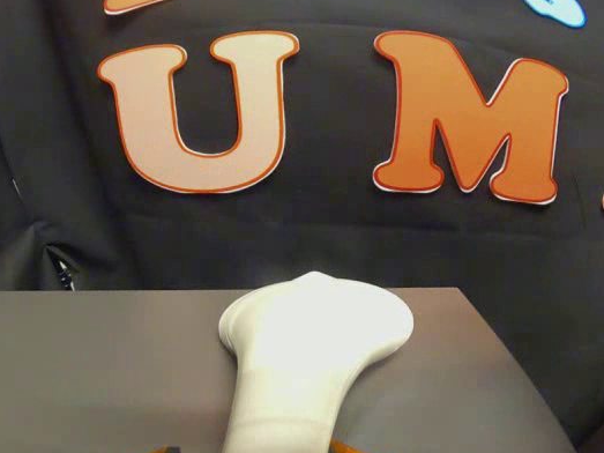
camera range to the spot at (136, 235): 26.2 in
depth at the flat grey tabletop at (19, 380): 6.5 in
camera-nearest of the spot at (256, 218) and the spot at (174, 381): the spot at (174, 381)
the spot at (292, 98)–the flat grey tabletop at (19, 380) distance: 21.0 in
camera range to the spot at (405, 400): 6.6 in
